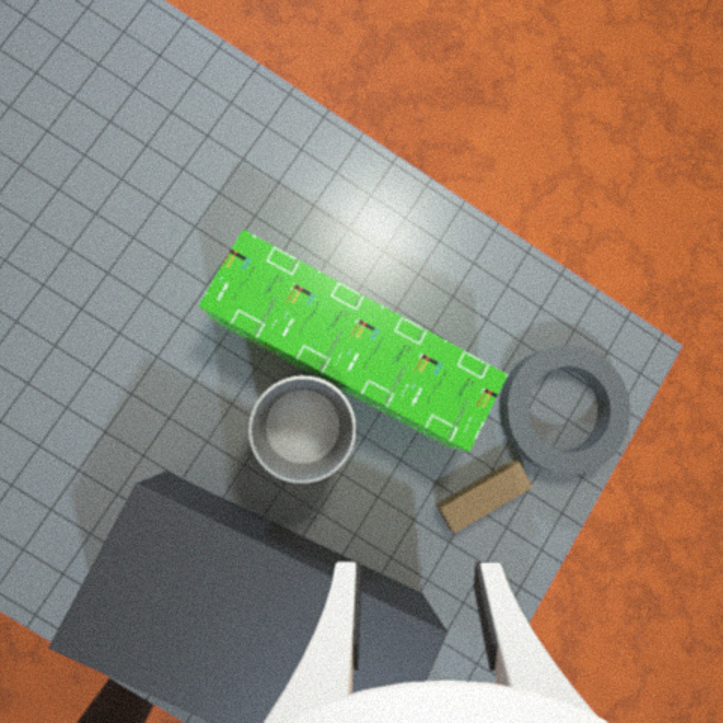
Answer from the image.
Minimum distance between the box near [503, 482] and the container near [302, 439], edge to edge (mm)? 101
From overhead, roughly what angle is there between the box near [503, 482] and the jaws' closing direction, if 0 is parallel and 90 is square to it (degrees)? 28
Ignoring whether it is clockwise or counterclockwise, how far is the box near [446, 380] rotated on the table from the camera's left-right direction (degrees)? 28
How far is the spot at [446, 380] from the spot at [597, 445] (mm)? 165
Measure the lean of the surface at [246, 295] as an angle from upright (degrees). 90
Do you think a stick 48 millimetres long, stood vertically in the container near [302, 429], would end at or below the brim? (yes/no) Yes
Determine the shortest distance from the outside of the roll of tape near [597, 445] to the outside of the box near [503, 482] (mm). 8
